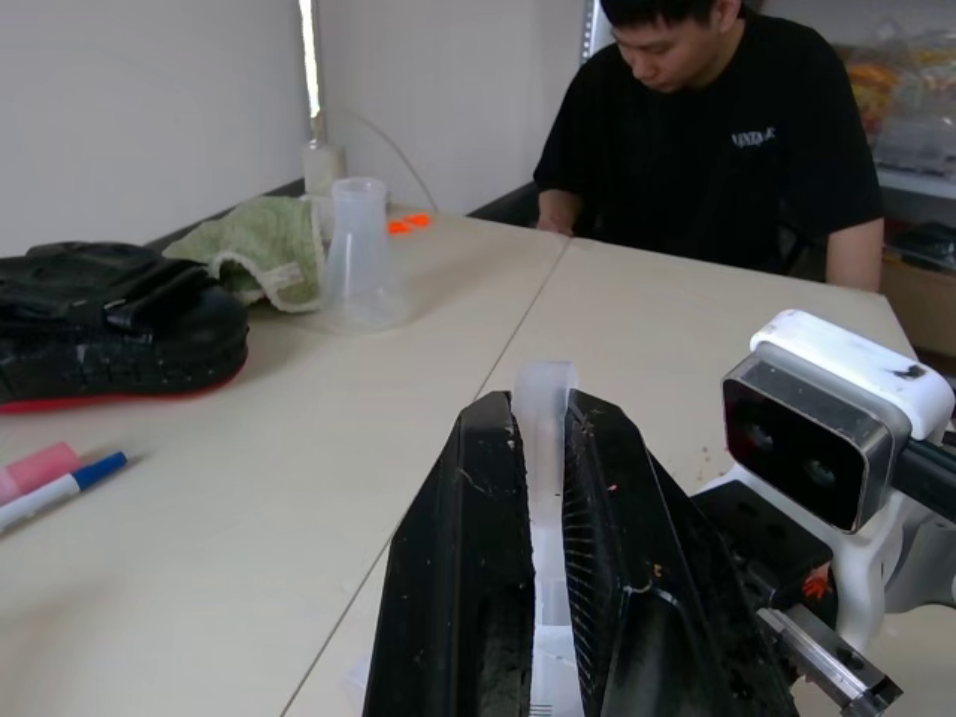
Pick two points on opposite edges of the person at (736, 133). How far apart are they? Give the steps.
Physical size: about 49.5 cm
Opposite edges: (562, 101), (872, 158)
Apparent size = sqrt((872 - 562)^2 + (158 - 101)^2) = 315 px
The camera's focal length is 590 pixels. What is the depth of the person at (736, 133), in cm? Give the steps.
Distance = focal length * physical size / apparent size = 590 * 49.5 / 315 = 92.7 cm
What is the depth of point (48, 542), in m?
0.332
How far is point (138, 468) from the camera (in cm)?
38.6
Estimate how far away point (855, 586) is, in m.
0.166
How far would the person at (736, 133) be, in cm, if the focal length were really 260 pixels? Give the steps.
Distance = focal length * physical size / apparent size = 260 * 49.5 / 315 = 40.9 cm
